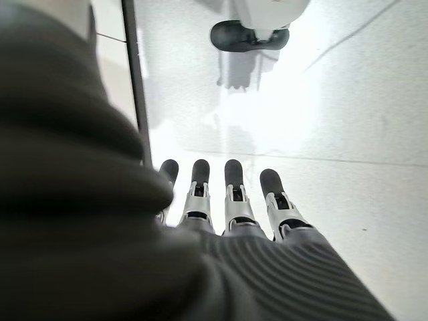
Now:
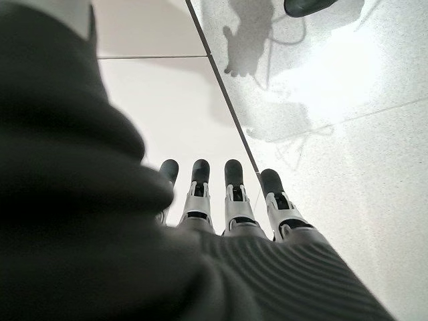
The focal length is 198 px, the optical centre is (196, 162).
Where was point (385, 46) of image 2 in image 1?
[274, 109]
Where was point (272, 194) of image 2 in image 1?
on the gripper
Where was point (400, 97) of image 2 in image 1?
[273, 153]
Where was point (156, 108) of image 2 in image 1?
hidden
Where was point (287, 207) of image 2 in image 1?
on the gripper
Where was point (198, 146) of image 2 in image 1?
hidden
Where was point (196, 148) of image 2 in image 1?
hidden
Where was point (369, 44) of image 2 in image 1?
[264, 102]
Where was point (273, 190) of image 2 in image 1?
on the gripper
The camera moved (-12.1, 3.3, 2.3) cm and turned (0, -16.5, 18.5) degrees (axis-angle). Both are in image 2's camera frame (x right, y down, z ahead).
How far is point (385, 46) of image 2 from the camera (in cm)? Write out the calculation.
Same point in image 1: (274, 109)
Lens distortion: too large to triangulate
Depth ≈ 40.6 cm
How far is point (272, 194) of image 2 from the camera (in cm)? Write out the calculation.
Same point in image 1: it moves with the camera, so can't triangulate
Depth ≈ 11.2 cm
